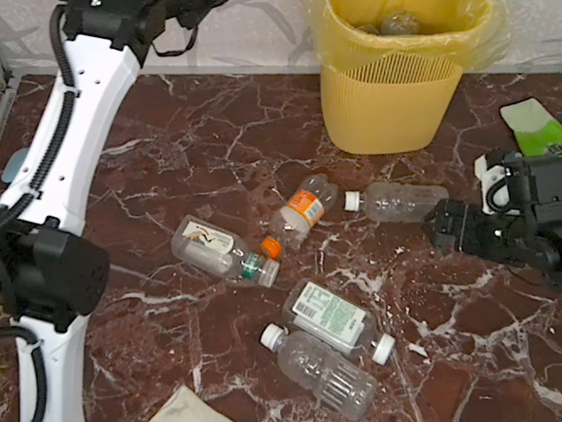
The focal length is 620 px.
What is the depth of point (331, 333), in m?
0.858
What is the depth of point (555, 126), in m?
1.130
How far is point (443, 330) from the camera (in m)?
0.905
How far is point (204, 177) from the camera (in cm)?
108.4
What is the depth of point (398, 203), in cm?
101.6
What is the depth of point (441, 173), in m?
1.090
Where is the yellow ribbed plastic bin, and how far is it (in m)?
(400, 16), 1.078 m
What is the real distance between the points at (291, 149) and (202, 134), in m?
0.168
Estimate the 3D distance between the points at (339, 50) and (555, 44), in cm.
59.1
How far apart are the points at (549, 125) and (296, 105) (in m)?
0.467
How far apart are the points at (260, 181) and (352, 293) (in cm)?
25.1
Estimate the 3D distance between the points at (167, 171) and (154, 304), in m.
0.249
